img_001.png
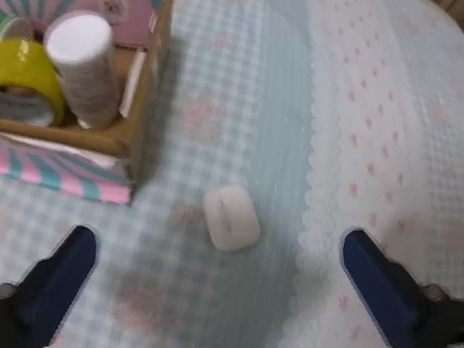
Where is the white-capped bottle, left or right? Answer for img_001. left
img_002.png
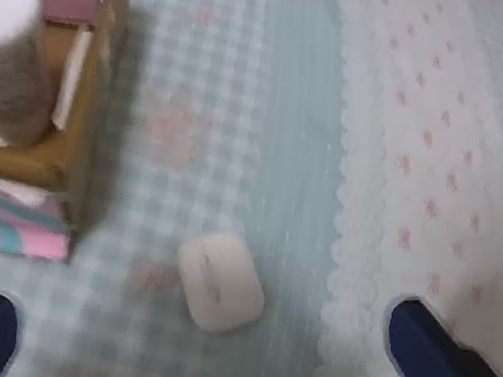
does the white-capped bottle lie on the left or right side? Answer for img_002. left
